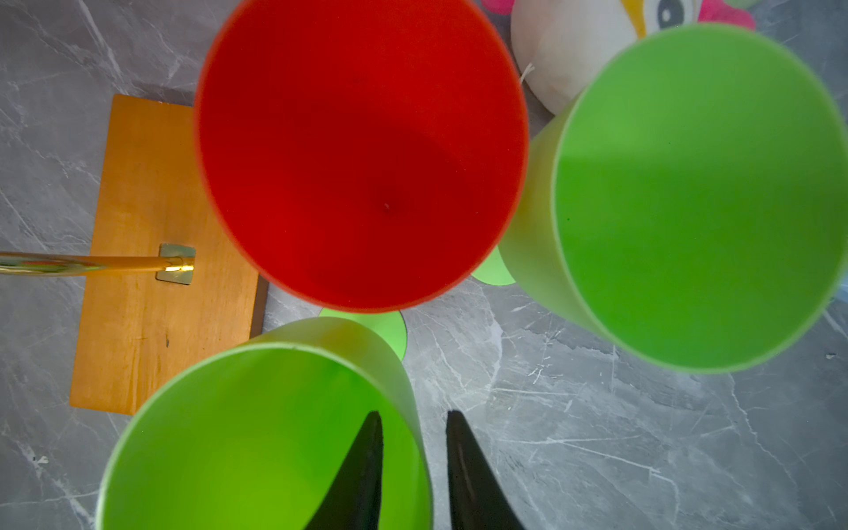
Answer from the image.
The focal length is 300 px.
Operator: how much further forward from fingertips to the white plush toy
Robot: ~14.7 cm.
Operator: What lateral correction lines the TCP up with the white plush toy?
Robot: 9.4 cm to the right.
